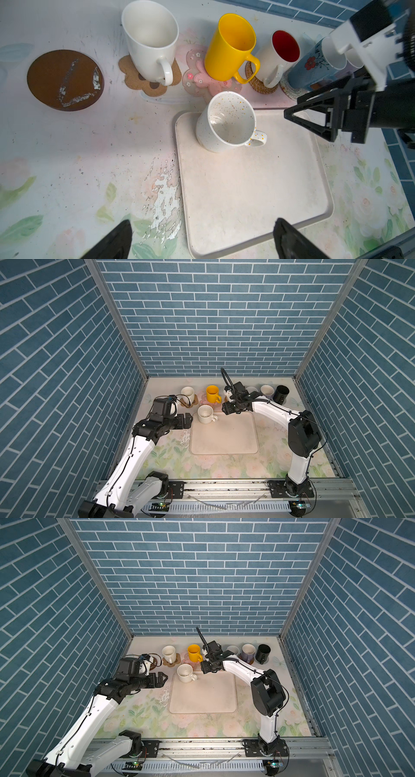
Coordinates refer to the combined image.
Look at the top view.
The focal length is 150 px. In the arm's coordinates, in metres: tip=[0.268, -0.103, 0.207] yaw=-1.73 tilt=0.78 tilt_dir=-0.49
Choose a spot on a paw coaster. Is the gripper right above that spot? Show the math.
Paw coaster: at (134, 76)
Where the gripper would land: (171, 193)
Error right in the image ≈ -0.087 m
Error up in the image ≈ 0.213 m
Image right, in the arm's axes = (cos(yaw), sin(yaw)) = (cos(-1.73), sin(-1.73)) = (-0.159, -0.987)
Image up, in the arm's axes = (-sin(yaw), cos(yaw)) = (0.987, -0.159)
Move = error right × image right + error up × image up = -0.087 × (-0.159, -0.987) + 0.213 × (0.987, -0.159) = (0.224, 0.052) m
Target = tip + move = (0.268, -0.103) + (0.224, 0.052) = (0.492, -0.051) m
Length of the move = √(0.224² + 0.052²) = 0.230 m
Lined up (within 0.02 m)? 0.230 ≥ 0.02, so no
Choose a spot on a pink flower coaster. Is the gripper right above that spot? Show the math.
Pink flower coaster: at (202, 82)
Where the gripper would land: (171, 193)
Error right in the image ≈ 0.057 m
Error up in the image ≈ 0.230 m
Image right, in the arm's axes = (cos(yaw), sin(yaw)) = (cos(-1.73), sin(-1.73)) = (-0.159, -0.987)
Image up, in the arm's axes = (-sin(yaw), cos(yaw)) = (0.987, -0.159)
Move = error right × image right + error up × image up = 0.057 × (-0.159, -0.987) + 0.230 × (0.987, -0.159) = (0.218, -0.093) m
Target = tip + move = (0.268, -0.103) + (0.218, -0.093) = (0.486, -0.196) m
Length of the move = √(0.218² + (-0.093)²) = 0.237 m
Lined up (within 0.02 m)? 0.237 ≥ 0.02, so no
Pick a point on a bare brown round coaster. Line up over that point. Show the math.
Bare brown round coaster: at (65, 79)
Where the gripper would land: (171, 193)
Error right in the image ≈ -0.196 m
Error up in the image ≈ 0.183 m
Image right, in the arm's axes = (cos(yaw), sin(yaw)) = (cos(-1.73), sin(-1.73)) = (-0.159, -0.987)
Image up, in the arm's axes = (-sin(yaw), cos(yaw)) = (0.987, -0.159)
Move = error right × image right + error up × image up = -0.196 × (-0.159, -0.987) + 0.183 × (0.987, -0.159) = (0.212, 0.164) m
Target = tip + move = (0.268, -0.103) + (0.212, 0.164) = (0.480, 0.061) m
Length of the move = √(0.212² + 0.164²) = 0.268 m
Lined up before moving (within 0.02 m)? 0.268 ≥ 0.02, so no
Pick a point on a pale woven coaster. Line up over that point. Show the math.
Pale woven coaster: at (289, 92)
Where the gripper would land: (171, 193)
Error right in the image ≈ 0.322 m
Error up in the image ≈ 0.251 m
Image right, in the arm's axes = (cos(yaw), sin(yaw)) = (cos(-1.73), sin(-1.73)) = (-0.159, -0.987)
Image up, in the arm's axes = (-sin(yaw), cos(yaw)) = (0.987, -0.159)
Move = error right × image right + error up × image up = 0.322 × (-0.159, -0.987) + 0.251 × (0.987, -0.159) = (0.197, -0.358) m
Target = tip + move = (0.268, -0.103) + (0.197, -0.358) = (0.465, -0.461) m
Length of the move = √(0.197² + (-0.358)²) = 0.409 m
Lined up before moving (within 0.02 m)? 0.409 ≥ 0.02, so no
